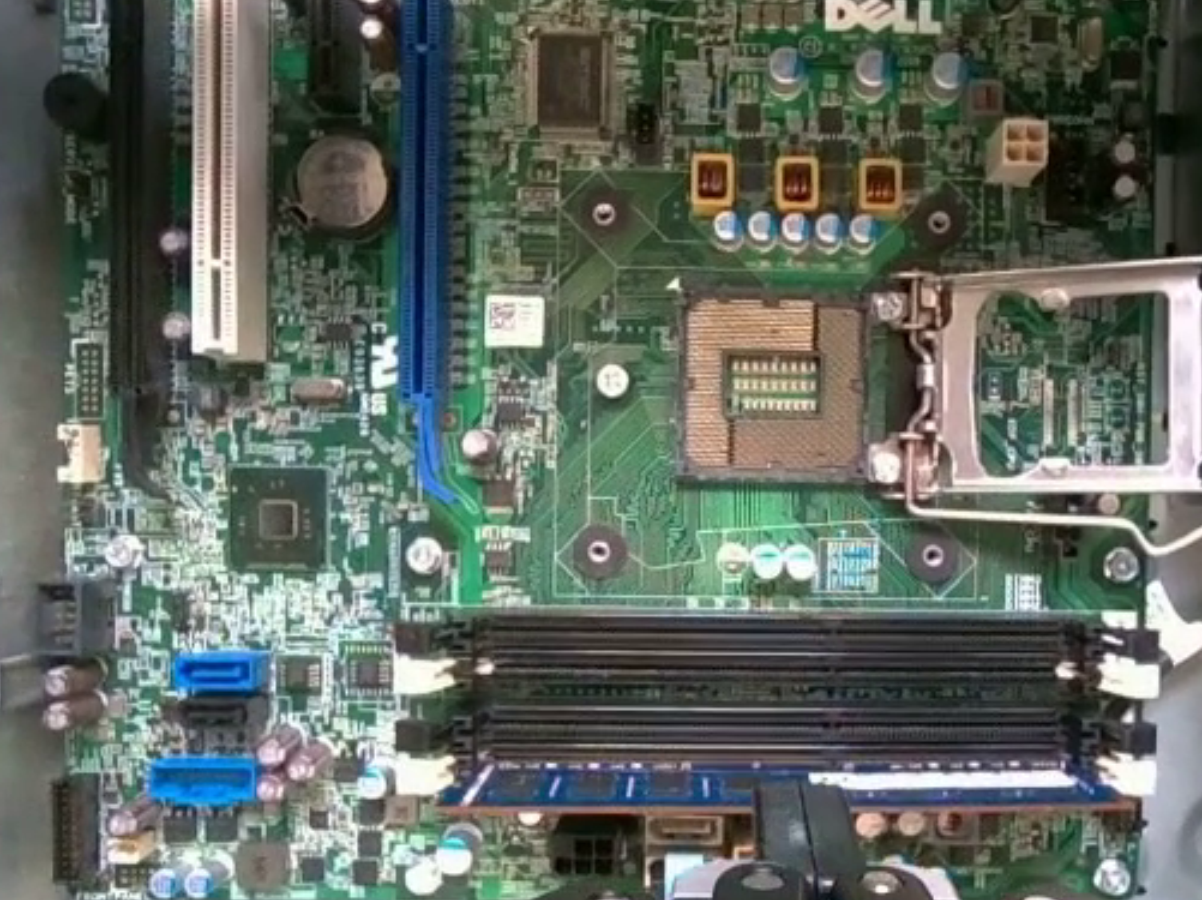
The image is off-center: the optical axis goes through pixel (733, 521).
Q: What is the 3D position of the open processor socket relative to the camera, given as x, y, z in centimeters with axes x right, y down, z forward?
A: (1.0, -3.1, 21.3)
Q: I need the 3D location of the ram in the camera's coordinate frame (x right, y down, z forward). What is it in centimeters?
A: (-3.0, 5.5, 19.8)
